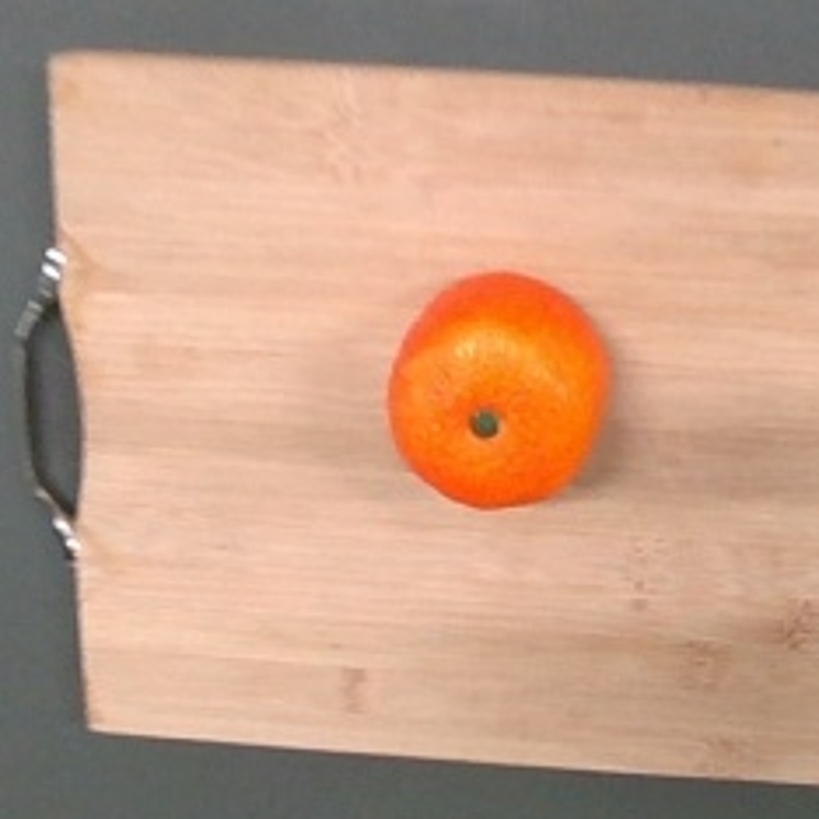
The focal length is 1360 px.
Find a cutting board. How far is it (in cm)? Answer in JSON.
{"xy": [782, 582], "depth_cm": 46.4}
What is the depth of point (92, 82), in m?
0.42
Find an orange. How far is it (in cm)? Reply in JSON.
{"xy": [502, 379], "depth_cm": 38.8}
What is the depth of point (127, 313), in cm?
44.3
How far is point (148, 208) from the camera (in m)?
0.43
